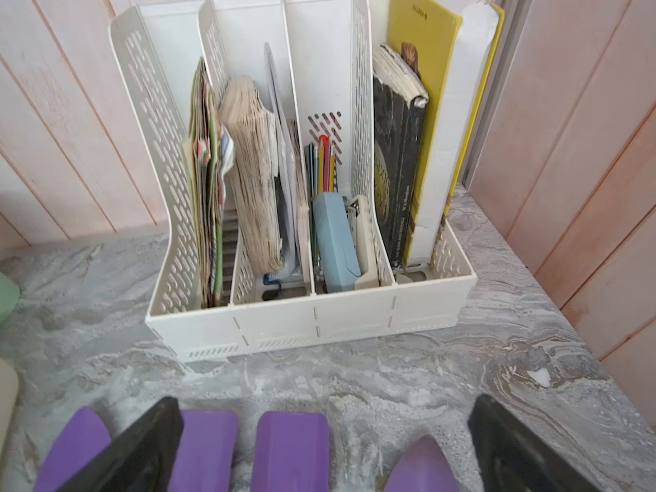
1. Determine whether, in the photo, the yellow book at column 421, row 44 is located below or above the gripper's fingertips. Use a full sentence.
The yellow book at column 421, row 44 appears above the gripper's fingertips in the photo.
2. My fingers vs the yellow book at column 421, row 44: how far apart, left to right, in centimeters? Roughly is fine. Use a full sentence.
To line the gripper up with the yellow book at column 421, row 44, it needs to move 8 cm to the right.
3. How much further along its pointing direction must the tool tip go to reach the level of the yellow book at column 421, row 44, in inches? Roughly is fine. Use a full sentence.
Measured along the approach axis, the fingertips are short of the yellow book at column 421, row 44 by 10 in.
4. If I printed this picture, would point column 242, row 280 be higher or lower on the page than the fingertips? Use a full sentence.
In the picture, point column 242, row 280 appears higher than the fingertips.
